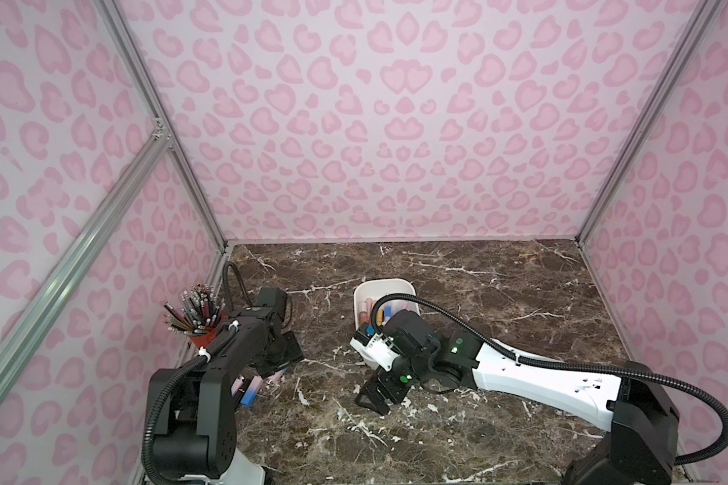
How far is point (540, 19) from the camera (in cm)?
80.6
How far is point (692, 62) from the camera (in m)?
0.828
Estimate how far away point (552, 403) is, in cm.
50.4
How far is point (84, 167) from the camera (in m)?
0.730
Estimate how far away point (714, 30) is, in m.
0.774
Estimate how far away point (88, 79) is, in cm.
73.7
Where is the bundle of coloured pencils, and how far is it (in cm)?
(198, 303), 86.9 cm
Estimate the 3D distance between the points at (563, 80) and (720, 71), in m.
0.291
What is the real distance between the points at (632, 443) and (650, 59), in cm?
86.5
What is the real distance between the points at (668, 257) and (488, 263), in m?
0.449
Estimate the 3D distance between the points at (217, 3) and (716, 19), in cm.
101.4
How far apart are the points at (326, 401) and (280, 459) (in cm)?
15.6
